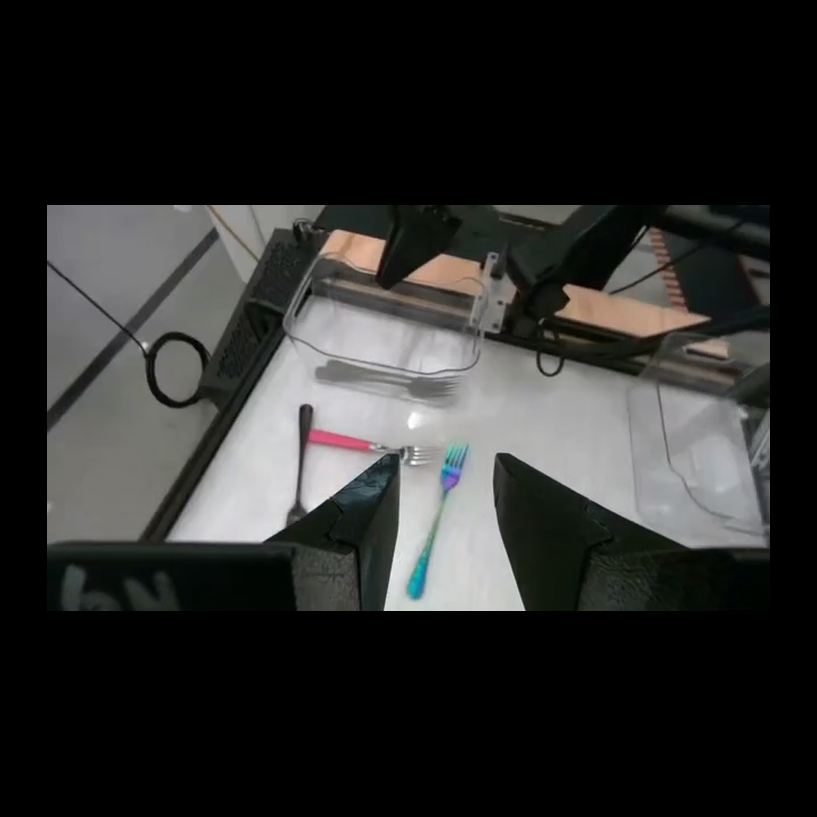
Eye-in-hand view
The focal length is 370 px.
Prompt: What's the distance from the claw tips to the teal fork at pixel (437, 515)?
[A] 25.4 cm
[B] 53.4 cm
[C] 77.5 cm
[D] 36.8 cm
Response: [D]

